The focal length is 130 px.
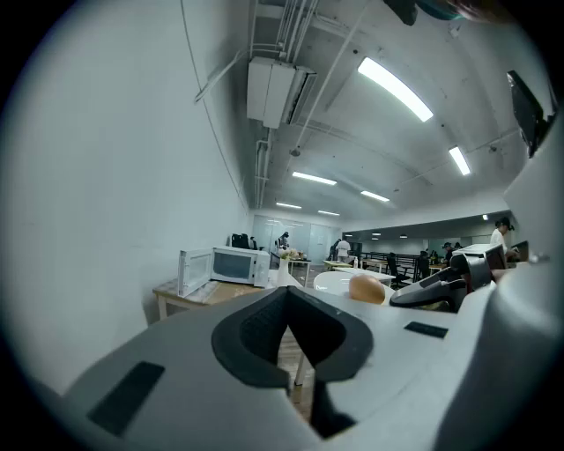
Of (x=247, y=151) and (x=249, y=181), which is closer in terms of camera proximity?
(x=247, y=151)

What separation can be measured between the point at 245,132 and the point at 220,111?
136.6 centimetres

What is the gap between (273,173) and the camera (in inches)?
188.52

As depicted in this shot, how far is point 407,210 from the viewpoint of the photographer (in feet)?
15.19

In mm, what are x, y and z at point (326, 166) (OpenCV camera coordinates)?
(1330, -1816, 3826)

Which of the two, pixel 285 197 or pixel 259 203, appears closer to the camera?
pixel 259 203

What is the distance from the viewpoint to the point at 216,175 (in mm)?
1537

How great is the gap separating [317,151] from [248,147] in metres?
1.80

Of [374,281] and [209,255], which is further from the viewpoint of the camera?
[209,255]

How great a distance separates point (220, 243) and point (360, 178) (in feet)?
15.17

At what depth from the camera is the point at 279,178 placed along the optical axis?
199.32 inches

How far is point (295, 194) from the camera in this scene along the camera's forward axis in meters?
6.12

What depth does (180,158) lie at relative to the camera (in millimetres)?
754

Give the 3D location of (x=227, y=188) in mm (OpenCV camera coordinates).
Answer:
(-974, -638, 2183)

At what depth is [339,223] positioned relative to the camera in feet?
19.48

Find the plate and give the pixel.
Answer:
[337, 281]

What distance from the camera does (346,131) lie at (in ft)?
7.19

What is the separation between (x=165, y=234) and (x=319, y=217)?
226.35 inches
